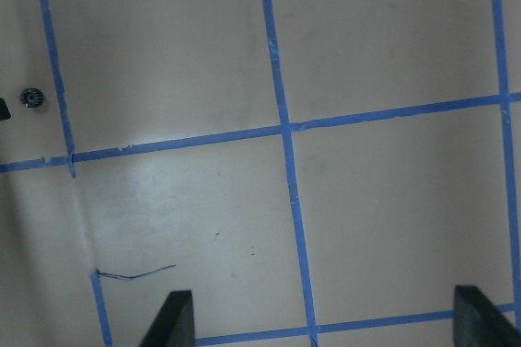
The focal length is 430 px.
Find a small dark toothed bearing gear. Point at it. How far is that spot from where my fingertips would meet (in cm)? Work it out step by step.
Where the fingertips would meet: at (320, 297), depth ≈ 16.0 cm
Small dark toothed bearing gear: at (32, 98), depth ≈ 48.2 cm
Forward = object depth - fingertip depth = 48.2 - 16.0 = 32.2 cm
Right of the fingertips ≈ -30.1 cm
Down from the fingertips ≈ -10.9 cm
Distance = sqrt(forward^2 + right^2 + down^2) = sqrt(32.2^2 + (-30.1)^2 + (-10.9)^2) = 45.4 cm
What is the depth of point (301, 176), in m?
0.484
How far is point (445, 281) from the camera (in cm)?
49.2
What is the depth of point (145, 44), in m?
0.473
